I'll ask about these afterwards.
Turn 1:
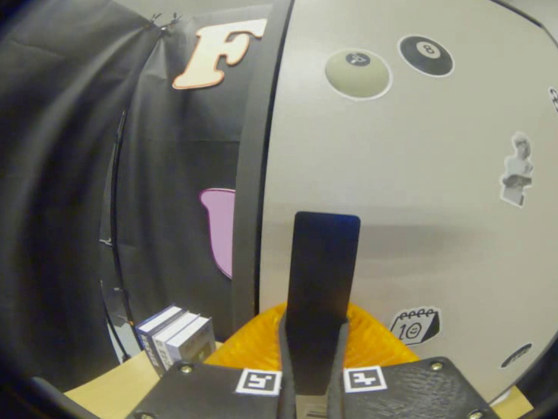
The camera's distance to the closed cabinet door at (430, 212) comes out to 0.12 metres.
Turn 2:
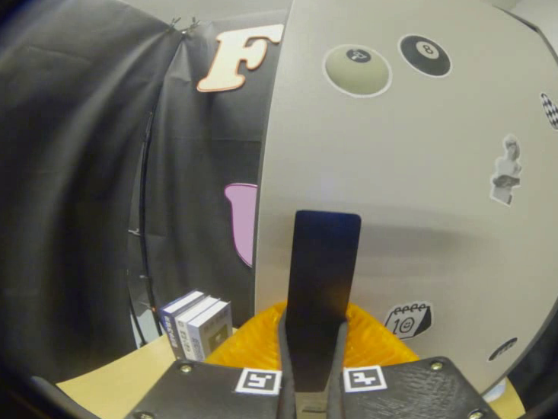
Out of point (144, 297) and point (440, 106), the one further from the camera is point (144, 297).
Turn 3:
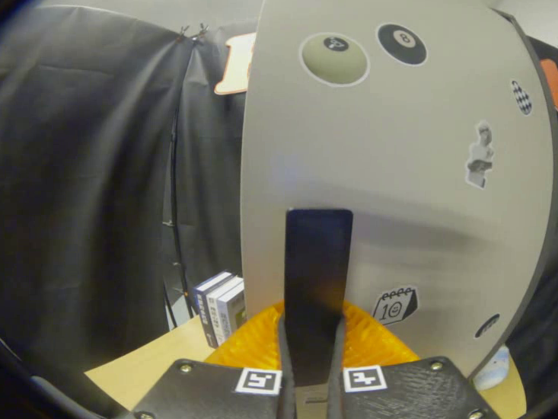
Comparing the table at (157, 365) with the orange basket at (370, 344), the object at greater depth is the table.
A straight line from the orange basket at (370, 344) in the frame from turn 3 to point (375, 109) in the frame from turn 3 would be 0.14 metres long.
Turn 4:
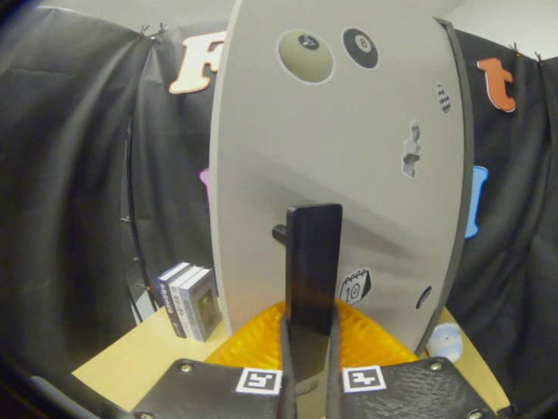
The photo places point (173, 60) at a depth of 0.71 metres.
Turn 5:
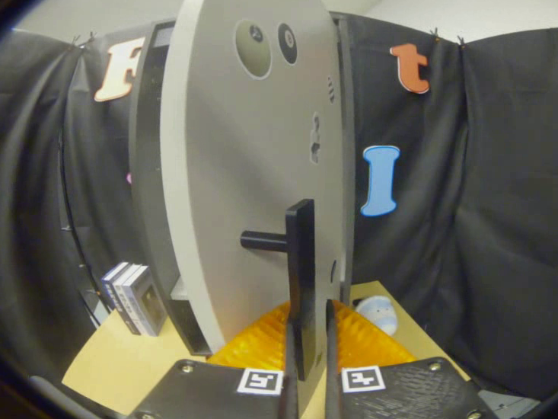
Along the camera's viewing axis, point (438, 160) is 0.78 metres out.
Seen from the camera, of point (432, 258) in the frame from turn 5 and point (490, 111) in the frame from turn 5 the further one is point (432, 258) in the frame from turn 5.
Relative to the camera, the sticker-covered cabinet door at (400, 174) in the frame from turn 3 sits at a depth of 0.13 metres.
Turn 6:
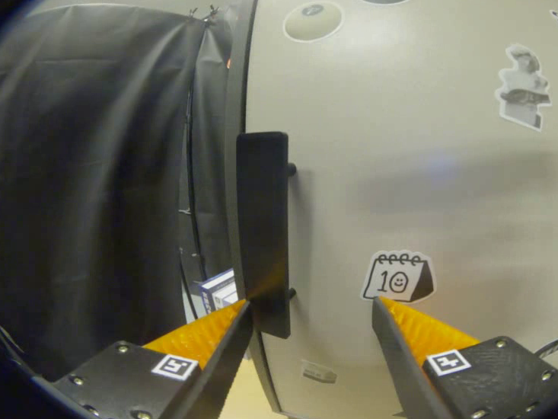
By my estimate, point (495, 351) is 0.05 metres from the camera.
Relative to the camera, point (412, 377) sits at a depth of 0.06 metres.
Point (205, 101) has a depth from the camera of 0.75 metres.
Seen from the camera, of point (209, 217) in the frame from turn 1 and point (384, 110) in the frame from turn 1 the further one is point (209, 217) in the frame from turn 1.
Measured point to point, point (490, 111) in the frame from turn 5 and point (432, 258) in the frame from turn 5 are 0.77 metres apart.
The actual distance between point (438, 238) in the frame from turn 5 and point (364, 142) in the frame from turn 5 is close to 0.57 metres.
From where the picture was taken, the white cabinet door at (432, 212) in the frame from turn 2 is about 0.13 metres away.
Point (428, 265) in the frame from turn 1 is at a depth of 0.12 metres.
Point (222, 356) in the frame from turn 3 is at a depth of 0.09 metres.
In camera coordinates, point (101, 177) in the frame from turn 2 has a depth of 0.56 metres.
